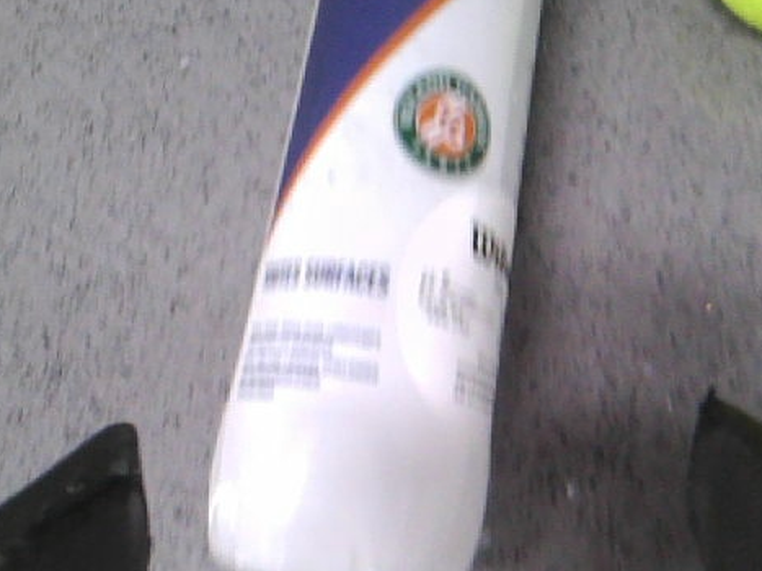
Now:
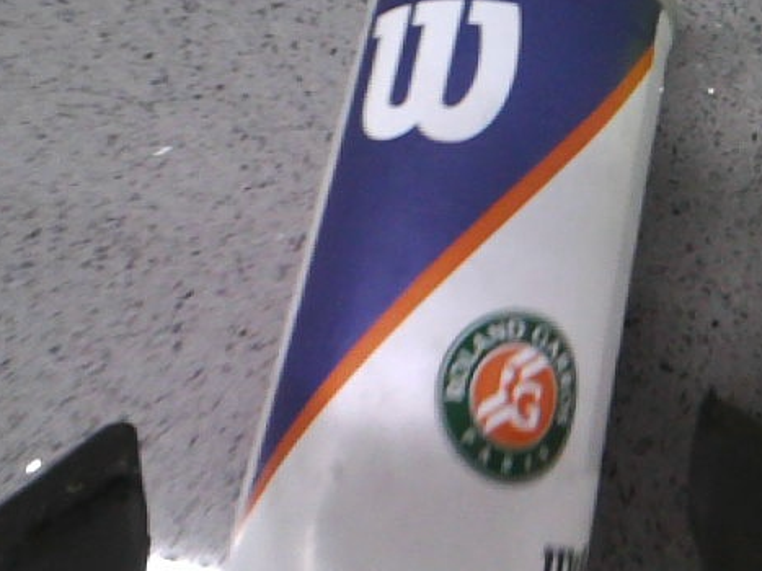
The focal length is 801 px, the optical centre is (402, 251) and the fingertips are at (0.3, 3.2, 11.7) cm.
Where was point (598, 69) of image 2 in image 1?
out of view
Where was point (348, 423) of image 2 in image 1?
[336, 145]
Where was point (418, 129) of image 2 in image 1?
out of view
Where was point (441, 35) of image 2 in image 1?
out of view
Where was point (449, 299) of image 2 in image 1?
[398, 64]
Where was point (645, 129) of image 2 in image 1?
out of view
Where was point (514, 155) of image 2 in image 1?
out of view
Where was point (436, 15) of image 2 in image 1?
out of view
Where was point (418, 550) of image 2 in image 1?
[387, 215]
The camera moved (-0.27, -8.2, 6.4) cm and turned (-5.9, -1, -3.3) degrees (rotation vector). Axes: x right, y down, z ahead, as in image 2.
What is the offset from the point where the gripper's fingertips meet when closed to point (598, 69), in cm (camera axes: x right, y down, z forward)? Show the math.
Same point in image 1: out of view, so can't triangulate
Depth by eye: about 16.3 cm
Right of the camera = (x - centre x) * depth / focal length = (598 - 402) * 16.3 / 801 = 4.0 cm
Down from the camera = (y - centre y) * depth / focal length = (69 - 251) * 16.3 / 801 = -3.7 cm
From the fingertips = (right, down, depth) - fingertips = (4.0, -3.7, 16.3) - (0.3, 3.2, 11.7) = (3.7, -6.9, 4.6) cm
Between the fingers? no
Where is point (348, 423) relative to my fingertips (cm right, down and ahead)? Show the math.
Same point in image 1: (336, 145)
Lens distortion: small
Corrected for the turn = (336, 145) rotated by (5.9, 1, 3.3) degrees = (358, 57)
Parallax in y = 57 - 423 = -366 px
Pixels from centre = 57 - 251 = -194 px
Depth = (focal length * move down - pixels from centre * move ahead) / parallax = (801 * (-8.2) - (-194) * 6.4) / (-366) = (-6568.2 - (-1241.6)) / (-366) = -5326.6 / (-366) = 14.6 cm
Right of the camera = (x - centre x) * depth / focal length = (348 - 402) * 14.6 / 801 = -1.0 cm
Down from the camera = (y - centre y) * depth / focal length = (423 - 251) * 14.6 / 801 = 3.1 cm
From the fingertips = (right, down, depth) - fingertips = (-1.0, 3.1, 14.6) - (0.3, 3.2, 11.7) = (-1.3, -0.1, 2.9) cm
Between the fingers? no
